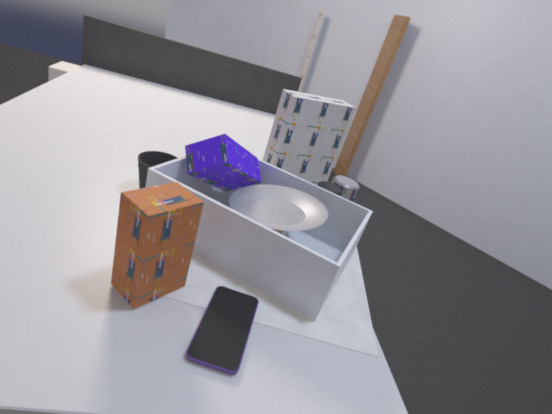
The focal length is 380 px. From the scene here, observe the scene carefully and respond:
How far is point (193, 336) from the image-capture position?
531 mm

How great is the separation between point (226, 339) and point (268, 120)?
1244 millimetres

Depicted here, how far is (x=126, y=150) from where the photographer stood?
3.267ft

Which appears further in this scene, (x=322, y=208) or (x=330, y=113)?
(x=330, y=113)

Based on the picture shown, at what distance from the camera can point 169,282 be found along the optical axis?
58.2 cm

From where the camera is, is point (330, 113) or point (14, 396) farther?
point (330, 113)

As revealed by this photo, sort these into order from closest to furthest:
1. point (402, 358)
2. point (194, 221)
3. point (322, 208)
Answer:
point (194, 221) < point (322, 208) < point (402, 358)

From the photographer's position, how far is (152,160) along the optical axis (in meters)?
0.837

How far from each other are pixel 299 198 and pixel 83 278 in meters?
0.427

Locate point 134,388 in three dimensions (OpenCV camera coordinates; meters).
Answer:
(-0.170, 0.217, 0.452)

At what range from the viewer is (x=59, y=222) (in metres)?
0.672

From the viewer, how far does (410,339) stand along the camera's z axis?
200.7cm

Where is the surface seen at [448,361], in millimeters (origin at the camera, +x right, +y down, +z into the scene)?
(886, 798, 1944)

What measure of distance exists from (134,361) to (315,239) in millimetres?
490

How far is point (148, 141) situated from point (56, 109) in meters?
0.286

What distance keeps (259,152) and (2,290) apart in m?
0.867

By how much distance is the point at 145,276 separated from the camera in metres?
0.531

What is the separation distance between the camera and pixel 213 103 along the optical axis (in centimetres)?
163.6

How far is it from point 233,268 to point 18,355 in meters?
0.328

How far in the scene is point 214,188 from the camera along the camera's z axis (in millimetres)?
943

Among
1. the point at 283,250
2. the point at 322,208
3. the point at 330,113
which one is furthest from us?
the point at 330,113

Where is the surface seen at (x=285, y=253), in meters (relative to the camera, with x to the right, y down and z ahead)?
(0.015, 0.076, 0.616)

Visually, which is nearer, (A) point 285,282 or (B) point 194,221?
(B) point 194,221
